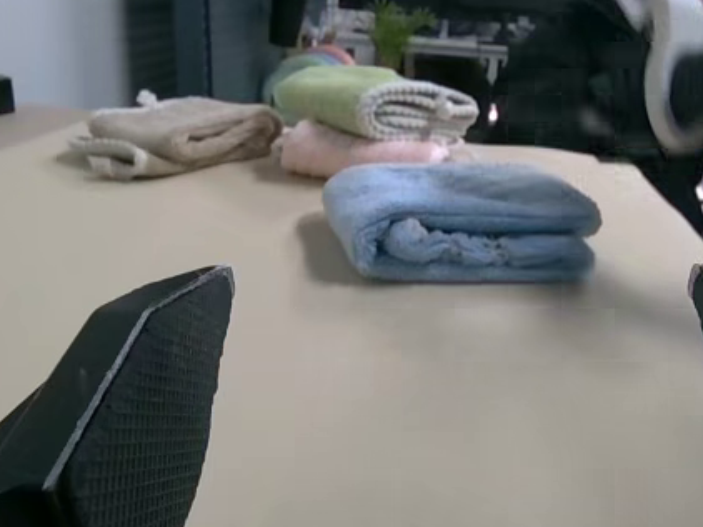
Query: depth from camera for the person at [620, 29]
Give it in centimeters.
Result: 33.1 cm
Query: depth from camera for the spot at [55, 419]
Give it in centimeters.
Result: 6.4 cm
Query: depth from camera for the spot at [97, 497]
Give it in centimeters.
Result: 6.4 cm
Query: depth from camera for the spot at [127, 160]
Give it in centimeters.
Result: 53.2 cm
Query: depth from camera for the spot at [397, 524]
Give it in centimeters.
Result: 19.7 cm
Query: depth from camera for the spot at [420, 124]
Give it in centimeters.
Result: 56.1 cm
